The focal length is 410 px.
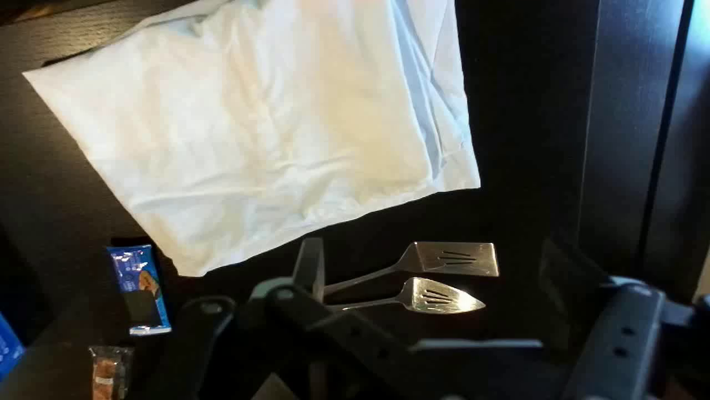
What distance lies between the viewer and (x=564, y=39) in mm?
409

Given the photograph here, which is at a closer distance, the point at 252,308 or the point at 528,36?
the point at 252,308

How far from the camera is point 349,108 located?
409 mm

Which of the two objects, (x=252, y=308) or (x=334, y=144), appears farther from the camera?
(x=334, y=144)

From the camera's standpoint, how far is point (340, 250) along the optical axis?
0.505m

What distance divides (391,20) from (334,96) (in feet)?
0.288

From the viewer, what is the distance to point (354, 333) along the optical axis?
0.091 meters

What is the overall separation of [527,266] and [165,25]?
1.656 ft

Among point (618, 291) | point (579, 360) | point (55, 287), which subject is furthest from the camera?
point (55, 287)

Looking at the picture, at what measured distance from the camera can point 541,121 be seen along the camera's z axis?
1.470 feet

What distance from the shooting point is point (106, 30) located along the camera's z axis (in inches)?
14.29

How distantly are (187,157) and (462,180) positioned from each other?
297 millimetres

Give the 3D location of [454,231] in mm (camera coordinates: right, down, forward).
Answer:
(120, 36, 508)

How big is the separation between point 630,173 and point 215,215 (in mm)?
491

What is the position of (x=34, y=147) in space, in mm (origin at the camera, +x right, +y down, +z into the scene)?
(-321, -55, 406)

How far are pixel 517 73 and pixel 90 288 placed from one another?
21.58 inches

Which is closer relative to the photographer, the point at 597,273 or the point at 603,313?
the point at 603,313

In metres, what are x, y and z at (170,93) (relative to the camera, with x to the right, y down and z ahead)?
(-0.180, -0.105, 0.390)

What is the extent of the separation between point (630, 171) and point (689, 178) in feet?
0.278

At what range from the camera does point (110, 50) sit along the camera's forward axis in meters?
0.366

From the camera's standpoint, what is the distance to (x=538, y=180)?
48.5 centimetres

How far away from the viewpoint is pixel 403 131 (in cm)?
41.7

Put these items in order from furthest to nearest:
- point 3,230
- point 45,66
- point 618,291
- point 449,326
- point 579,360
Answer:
point 449,326 → point 3,230 → point 45,66 → point 618,291 → point 579,360
